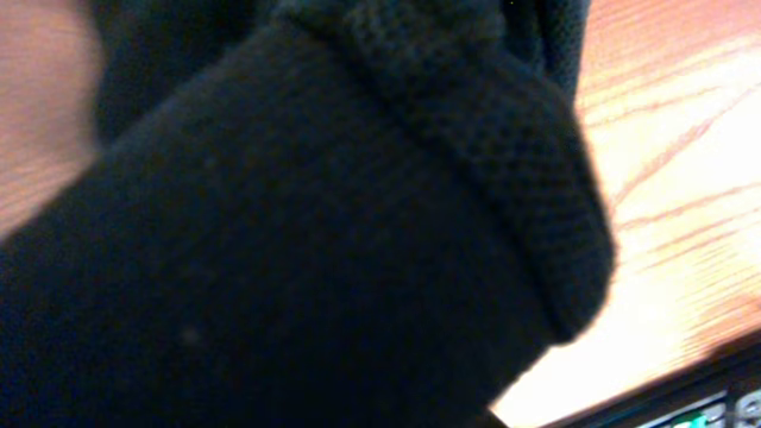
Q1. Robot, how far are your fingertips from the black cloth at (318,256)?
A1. 0.050 m, roughly.

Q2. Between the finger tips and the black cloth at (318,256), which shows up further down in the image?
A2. In the image, the finger tips appear further down.

